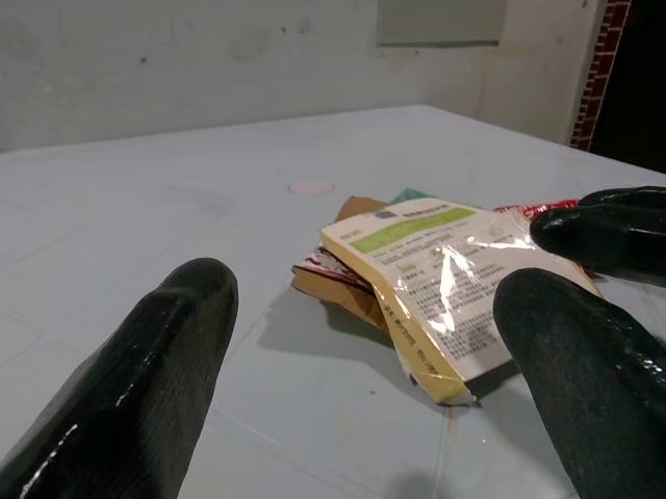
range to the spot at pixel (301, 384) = 216 mm
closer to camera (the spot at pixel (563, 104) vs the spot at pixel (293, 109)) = the spot at pixel (293, 109)
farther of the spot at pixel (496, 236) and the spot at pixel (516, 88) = the spot at pixel (516, 88)
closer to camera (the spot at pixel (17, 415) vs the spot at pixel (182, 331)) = the spot at pixel (182, 331)
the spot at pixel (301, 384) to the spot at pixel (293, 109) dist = 728 mm
